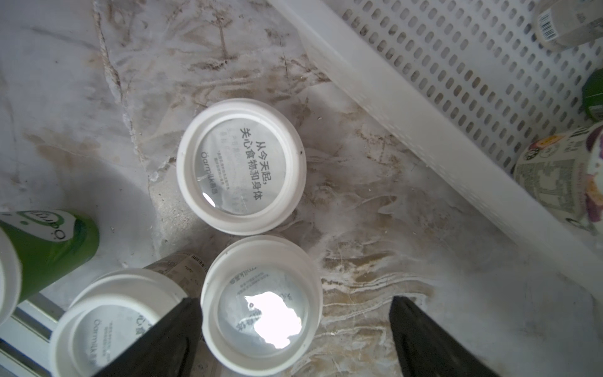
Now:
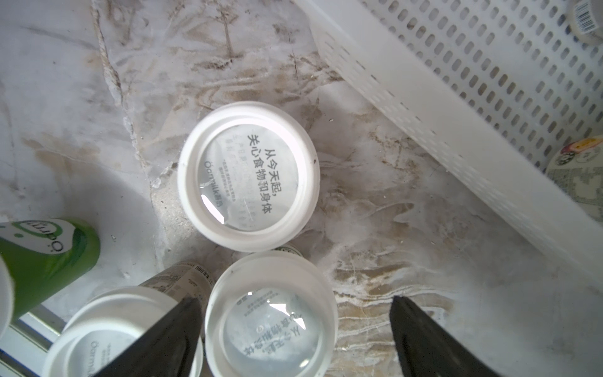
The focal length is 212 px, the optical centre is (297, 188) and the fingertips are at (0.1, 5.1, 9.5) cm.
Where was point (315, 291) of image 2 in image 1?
[302, 271]
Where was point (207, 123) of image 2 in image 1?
[203, 117]
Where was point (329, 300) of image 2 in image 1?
[315, 280]
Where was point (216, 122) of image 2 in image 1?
[212, 116]
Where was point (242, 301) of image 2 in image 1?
[236, 280]
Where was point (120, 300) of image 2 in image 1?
[122, 280]
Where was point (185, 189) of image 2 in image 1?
[183, 176]
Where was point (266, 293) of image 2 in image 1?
[257, 274]
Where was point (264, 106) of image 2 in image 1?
[256, 103]
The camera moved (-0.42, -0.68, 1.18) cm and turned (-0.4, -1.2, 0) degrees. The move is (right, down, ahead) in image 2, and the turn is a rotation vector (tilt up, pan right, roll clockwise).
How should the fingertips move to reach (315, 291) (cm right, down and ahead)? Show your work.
In image 1: (302, 271)
Lens distortion: small
Corrected for the turn = (302, 271) rotated by (0.4, 1.2, 0) degrees = (306, 269)
Parallax in y = 269 - 291 = -22 px
Pixels from centre = 269 - 188 = 81 px
Depth = (focal length * move down - pixels from centre * move ahead) / parallax = (212 * (-0.68) - 81 * 1.18) / (-22) = (-144.16 - 95.58) / (-22) = -239.74 / (-22) = 10.9 cm
Right of the camera ≈ 0.9 cm
Down from the camera ≈ 5.0 cm
Offset = (right, down, depth) - fingertips = (0.9, 5.0, 10.9) - (0.1, 5.1, 9.5) = (0.8, -0.1, 1.4) cm
Between the fingers? maybe
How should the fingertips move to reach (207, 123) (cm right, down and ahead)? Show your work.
In image 1: (203, 117)
Lens distortion: small
Corrected for the turn = (203, 117) rotated by (0.4, 1.2, 0) degrees = (208, 116)
Parallax in y = 116 - 123 = -7 px, too small to triangulate
Estimated depth ≈ 9.5 cm
Right of the camera ≈ -4.0 cm
Down from the camera ≈ -2.7 cm
Offset = (right, down, depth) - fingertips = (-4.0, -2.7, 9.5) - (0.1, 5.1, 9.5) = (-4.1, -7.8, 0.0) cm
Between the fingers? no
